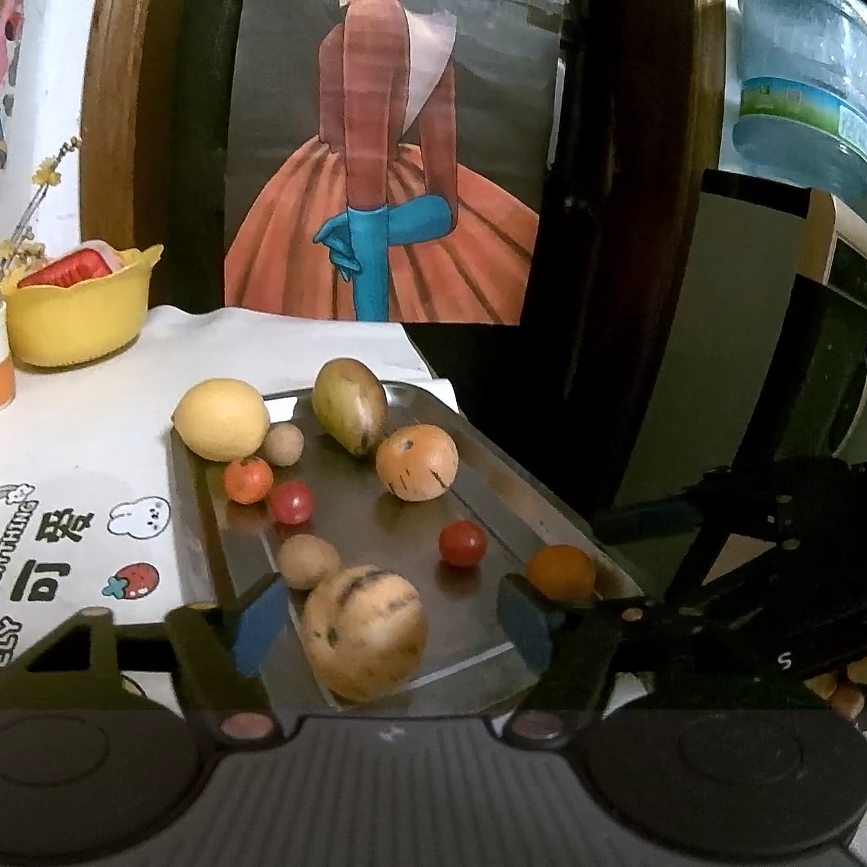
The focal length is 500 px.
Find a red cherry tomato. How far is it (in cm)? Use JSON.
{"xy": [463, 543], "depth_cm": 24.1}
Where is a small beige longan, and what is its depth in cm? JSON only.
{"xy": [282, 447], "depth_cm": 30.9}
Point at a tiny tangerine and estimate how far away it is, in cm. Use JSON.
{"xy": [560, 570], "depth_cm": 21.5}
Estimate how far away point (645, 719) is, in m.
0.055
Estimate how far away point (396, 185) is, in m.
0.779
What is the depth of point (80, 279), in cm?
39.6
